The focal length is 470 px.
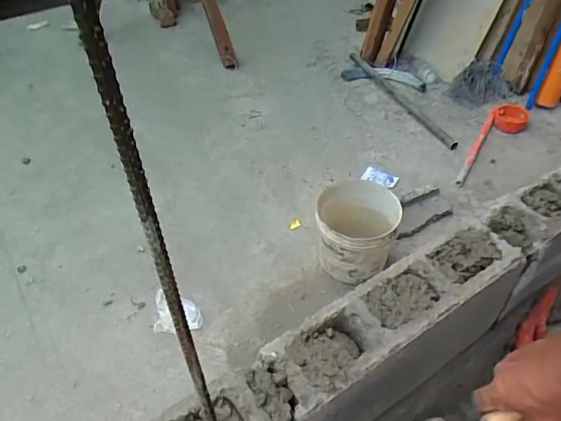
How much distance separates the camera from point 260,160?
4.965 ft

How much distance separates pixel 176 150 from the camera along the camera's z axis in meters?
1.604

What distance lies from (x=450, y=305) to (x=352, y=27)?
1.918 metres

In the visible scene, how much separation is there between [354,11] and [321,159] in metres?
1.116

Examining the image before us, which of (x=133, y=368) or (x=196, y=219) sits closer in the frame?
(x=133, y=368)

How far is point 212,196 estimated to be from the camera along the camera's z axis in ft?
4.514

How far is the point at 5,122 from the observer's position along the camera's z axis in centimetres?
162.3

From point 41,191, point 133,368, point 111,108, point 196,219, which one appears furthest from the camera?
point 41,191

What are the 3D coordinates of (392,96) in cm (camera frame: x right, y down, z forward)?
(41.4, -42.2, 173.0)

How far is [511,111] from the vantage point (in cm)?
158.1

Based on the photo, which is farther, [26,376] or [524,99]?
[524,99]

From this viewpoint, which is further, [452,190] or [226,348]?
[452,190]

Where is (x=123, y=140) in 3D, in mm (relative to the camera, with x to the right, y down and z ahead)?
(-80, -36, 239)

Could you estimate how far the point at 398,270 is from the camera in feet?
2.031

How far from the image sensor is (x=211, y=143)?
4.873 ft

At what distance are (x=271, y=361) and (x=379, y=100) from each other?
1.369m

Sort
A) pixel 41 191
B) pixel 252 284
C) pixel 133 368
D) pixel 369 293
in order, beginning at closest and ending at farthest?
pixel 369 293 → pixel 133 368 → pixel 252 284 → pixel 41 191

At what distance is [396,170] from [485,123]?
381 mm

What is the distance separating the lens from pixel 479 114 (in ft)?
5.428

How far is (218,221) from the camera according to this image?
131.8 cm

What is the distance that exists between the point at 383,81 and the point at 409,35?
0.190 m

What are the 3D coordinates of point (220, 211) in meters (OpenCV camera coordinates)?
(-0.171, 0.003, 1.338)

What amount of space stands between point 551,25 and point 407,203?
30.58 inches
